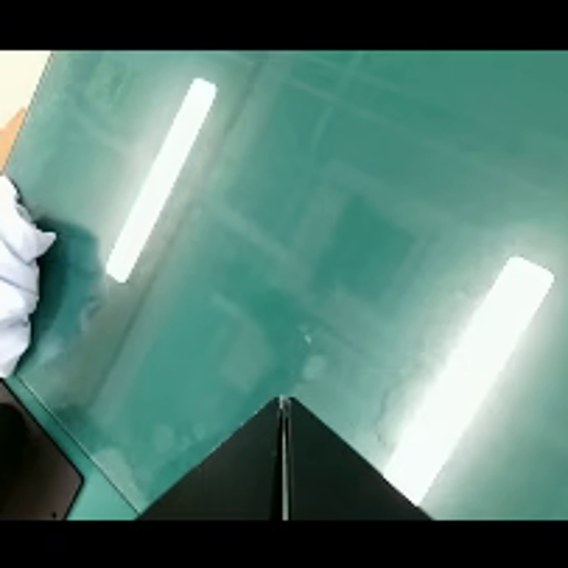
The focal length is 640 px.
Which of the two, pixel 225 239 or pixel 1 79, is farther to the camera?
pixel 1 79

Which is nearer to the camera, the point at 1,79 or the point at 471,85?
the point at 471,85

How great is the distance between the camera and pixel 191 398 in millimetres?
603

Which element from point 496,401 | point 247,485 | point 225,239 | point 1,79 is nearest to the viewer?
point 247,485

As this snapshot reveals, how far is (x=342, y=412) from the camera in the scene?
1.665 feet

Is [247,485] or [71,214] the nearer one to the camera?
[247,485]

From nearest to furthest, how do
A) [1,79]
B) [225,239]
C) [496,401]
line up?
1. [496,401]
2. [225,239]
3. [1,79]

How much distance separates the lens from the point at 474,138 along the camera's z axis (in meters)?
0.482

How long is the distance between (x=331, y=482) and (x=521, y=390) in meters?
0.355

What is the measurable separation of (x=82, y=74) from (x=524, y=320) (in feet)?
1.943

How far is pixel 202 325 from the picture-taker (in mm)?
609

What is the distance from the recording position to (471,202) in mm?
474

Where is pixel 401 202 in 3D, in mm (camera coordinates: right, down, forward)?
(91, -63, 507)

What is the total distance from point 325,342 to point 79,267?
0.344 metres

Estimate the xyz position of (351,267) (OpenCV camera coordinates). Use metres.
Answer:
(0.054, -0.013, 0.524)

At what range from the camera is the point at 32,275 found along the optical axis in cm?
74.3

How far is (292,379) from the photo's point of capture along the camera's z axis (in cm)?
54.0

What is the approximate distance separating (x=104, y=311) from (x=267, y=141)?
262 mm

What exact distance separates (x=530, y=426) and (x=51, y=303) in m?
0.549

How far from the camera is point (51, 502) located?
689 millimetres

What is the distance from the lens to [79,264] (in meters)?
0.731

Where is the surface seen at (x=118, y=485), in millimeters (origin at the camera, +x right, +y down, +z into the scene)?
(-170, 207, 642)

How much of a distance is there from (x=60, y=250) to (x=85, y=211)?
0.060 m
